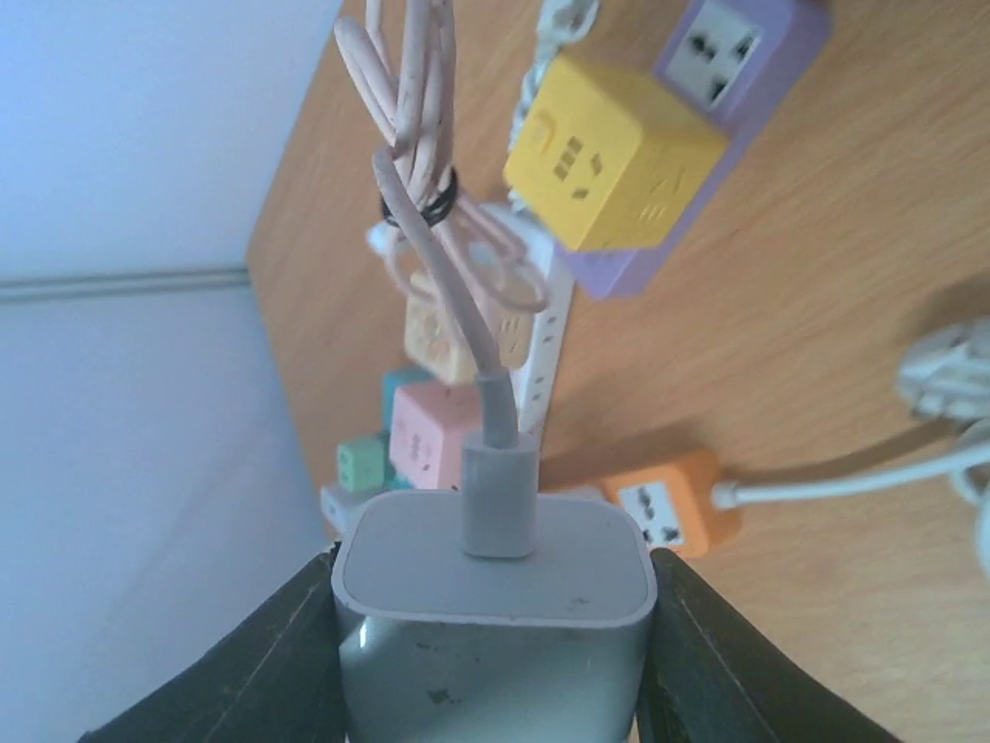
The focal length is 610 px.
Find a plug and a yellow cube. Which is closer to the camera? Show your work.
Plug: at (665, 496), depth ≈ 31.1 cm
Yellow cube: at (610, 158), depth ≈ 23.1 cm
Comparison: 23.1 < 31.1
Closer to the camera: yellow cube
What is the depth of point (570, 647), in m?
0.075
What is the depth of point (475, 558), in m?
0.084
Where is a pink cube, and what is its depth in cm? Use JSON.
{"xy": [435, 414], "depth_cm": 37.4}
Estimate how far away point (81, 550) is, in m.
0.702
